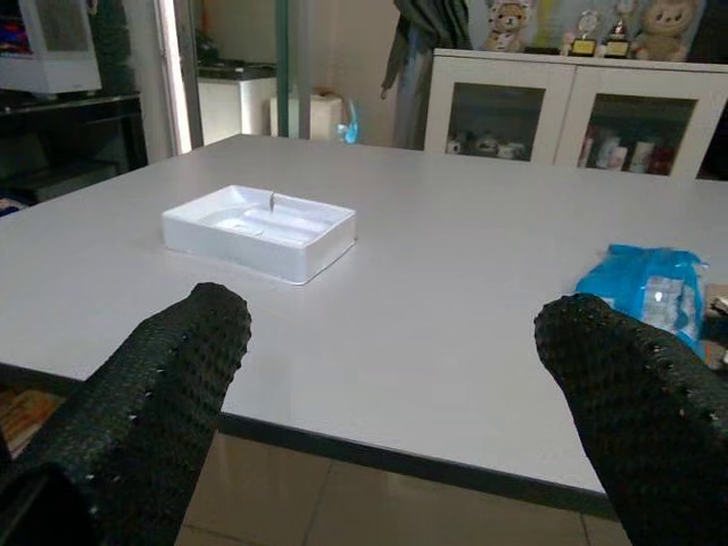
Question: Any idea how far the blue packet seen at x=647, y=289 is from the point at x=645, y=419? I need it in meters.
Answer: distance from the blue packet seen at x=647, y=289 to the point at x=645, y=419 is roughly 0.30m

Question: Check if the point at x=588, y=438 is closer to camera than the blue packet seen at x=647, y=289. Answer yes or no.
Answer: yes

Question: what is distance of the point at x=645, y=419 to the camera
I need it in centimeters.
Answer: In camera coordinates, the point at x=645, y=419 has a depth of 7cm.

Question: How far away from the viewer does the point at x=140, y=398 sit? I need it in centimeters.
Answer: From where the picture was taken, the point at x=140, y=398 is about 6cm away.

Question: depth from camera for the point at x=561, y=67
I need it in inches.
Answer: The point at x=561, y=67 appears at a camera distance of 44in.

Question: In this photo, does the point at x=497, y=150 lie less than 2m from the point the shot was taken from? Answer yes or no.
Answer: yes

